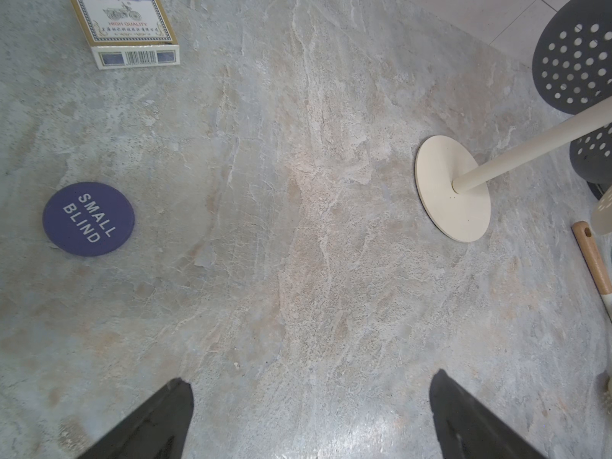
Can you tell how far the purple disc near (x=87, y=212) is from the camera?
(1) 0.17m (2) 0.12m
1
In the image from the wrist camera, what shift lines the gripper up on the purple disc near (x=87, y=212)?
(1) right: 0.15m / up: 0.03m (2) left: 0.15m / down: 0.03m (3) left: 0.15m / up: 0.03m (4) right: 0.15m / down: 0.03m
3
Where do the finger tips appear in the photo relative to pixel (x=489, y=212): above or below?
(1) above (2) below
2
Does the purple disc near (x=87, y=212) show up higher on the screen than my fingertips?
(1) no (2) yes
2
